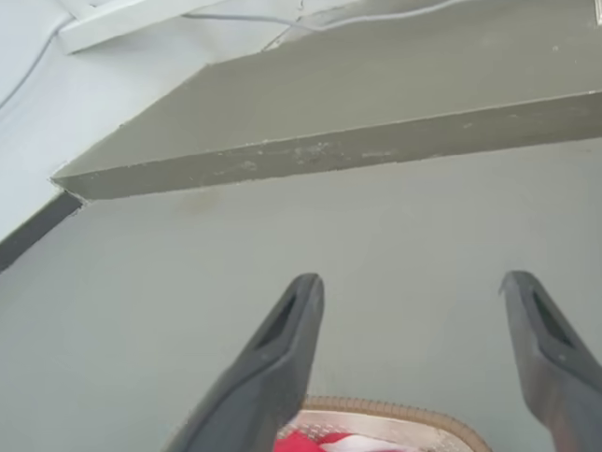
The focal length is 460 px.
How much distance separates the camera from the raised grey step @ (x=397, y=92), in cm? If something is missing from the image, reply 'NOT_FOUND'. 62.7 cm
